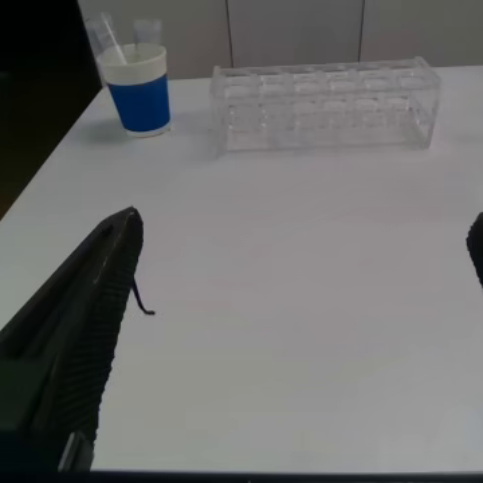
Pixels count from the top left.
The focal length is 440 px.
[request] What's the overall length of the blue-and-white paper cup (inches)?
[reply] Roughly 4.2 inches
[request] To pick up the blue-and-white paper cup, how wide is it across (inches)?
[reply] Roughly 2.6 inches
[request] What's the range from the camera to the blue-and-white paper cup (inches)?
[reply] Roughly 19.0 inches
